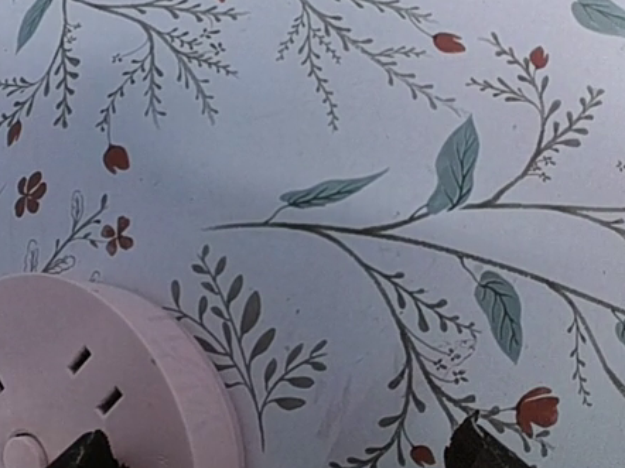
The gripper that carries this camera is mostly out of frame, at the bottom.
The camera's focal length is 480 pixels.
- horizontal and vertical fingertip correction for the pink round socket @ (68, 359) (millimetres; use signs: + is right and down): [-51, -10]
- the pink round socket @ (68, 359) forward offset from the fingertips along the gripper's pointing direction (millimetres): 18
